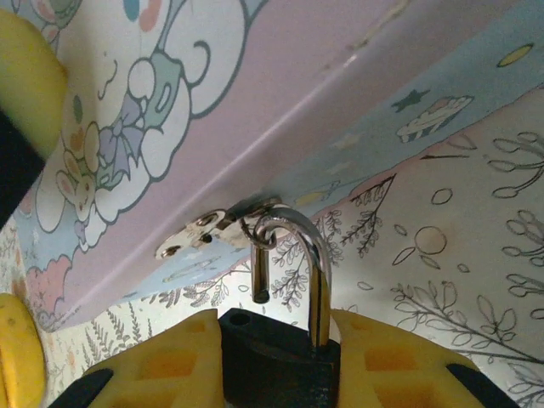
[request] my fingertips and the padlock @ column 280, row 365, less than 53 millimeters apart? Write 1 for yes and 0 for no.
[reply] 1
